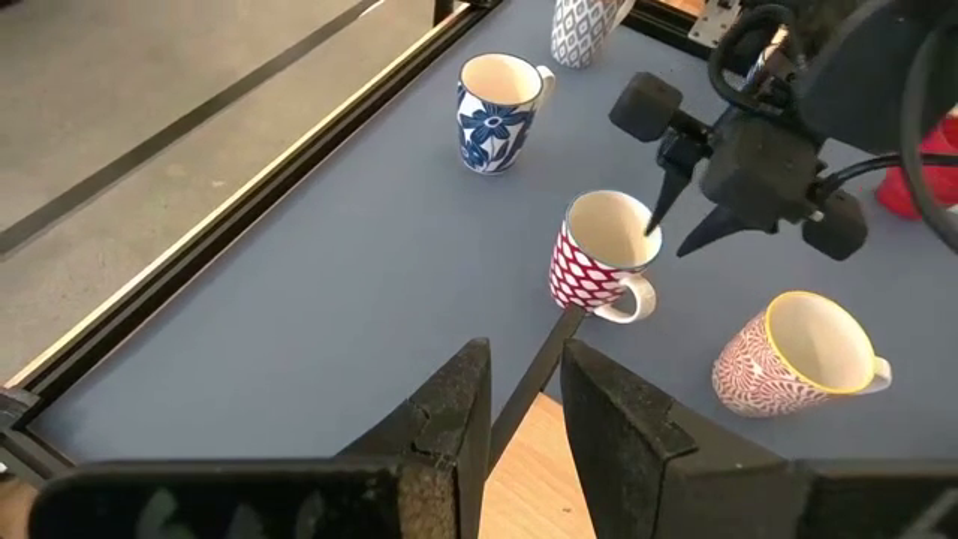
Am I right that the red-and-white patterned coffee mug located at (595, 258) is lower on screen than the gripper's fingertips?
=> No.
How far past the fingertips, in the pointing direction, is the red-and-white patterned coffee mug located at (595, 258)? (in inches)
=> 10.8 in along the approach axis.
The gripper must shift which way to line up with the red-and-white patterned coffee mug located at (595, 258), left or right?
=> I'd say right.
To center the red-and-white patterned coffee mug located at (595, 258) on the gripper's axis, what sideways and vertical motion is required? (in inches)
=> Move 3.1 in right and 2.6 in down.
